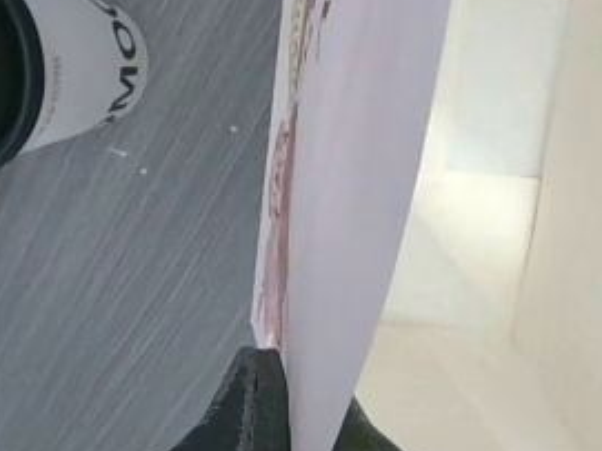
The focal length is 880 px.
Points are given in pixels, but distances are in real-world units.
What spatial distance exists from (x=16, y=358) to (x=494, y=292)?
10.91 inches

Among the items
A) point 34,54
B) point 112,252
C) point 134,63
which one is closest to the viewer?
point 34,54

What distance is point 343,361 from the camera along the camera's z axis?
9.5 centimetres

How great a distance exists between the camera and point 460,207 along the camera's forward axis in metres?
0.39

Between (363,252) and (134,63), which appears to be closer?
(363,252)

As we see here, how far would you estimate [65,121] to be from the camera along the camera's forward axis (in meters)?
0.37

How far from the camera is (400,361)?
40.2 centimetres

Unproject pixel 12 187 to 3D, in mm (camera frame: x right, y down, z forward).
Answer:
(-158, -21, 480)

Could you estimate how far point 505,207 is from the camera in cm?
38.7

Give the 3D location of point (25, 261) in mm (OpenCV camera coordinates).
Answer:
(-153, 20, 486)

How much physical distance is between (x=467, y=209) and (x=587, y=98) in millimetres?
70

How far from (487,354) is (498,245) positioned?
0.171ft

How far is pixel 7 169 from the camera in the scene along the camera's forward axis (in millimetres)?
479

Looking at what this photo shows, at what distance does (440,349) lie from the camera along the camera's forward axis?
15.91 inches

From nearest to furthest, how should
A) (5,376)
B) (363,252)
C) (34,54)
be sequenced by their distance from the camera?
(363,252) → (34,54) → (5,376)

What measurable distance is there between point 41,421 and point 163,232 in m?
0.15

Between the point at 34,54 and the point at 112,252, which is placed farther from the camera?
the point at 112,252

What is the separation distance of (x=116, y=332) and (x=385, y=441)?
0.39 metres

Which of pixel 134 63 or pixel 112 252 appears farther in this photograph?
pixel 112 252

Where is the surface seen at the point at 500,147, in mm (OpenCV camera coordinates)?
(87, -34, 381)

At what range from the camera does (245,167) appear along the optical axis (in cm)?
42.5

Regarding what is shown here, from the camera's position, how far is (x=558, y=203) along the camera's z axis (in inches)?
14.84

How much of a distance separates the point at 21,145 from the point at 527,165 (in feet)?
0.69
